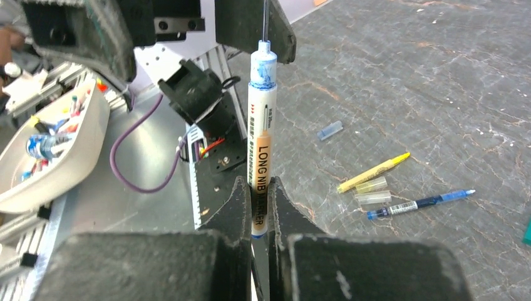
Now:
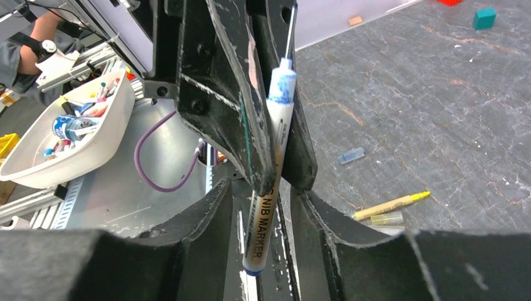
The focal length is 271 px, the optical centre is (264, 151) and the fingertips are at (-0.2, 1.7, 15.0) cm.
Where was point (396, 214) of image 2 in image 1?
[379, 179]
